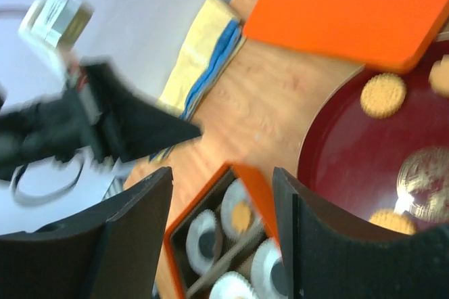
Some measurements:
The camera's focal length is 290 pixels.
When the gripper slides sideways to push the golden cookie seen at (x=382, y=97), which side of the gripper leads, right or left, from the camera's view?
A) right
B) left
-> A
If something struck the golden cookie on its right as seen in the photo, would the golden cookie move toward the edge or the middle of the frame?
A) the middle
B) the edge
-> A
